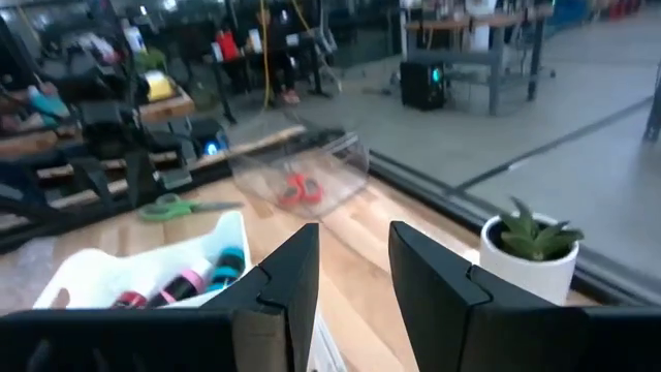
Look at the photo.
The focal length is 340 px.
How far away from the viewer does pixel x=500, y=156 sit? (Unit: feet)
The scene depth at pixel x=500, y=156 is 7.7ft.

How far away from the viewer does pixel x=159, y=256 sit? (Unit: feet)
The scene depth at pixel x=159, y=256 is 1.3ft.

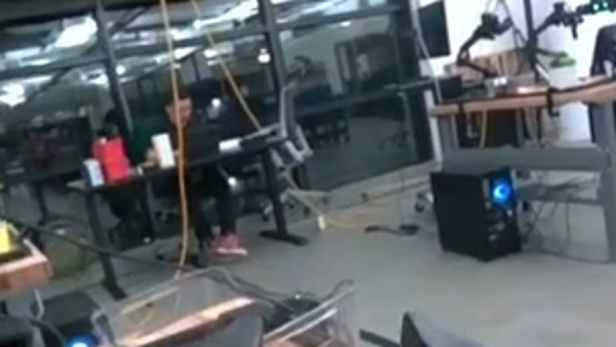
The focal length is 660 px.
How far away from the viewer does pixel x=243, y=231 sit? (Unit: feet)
The scene depth at pixel x=243, y=231 is 16.4ft.

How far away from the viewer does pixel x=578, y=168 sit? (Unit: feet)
The scene depth at pixel x=578, y=168 is 10.5ft.

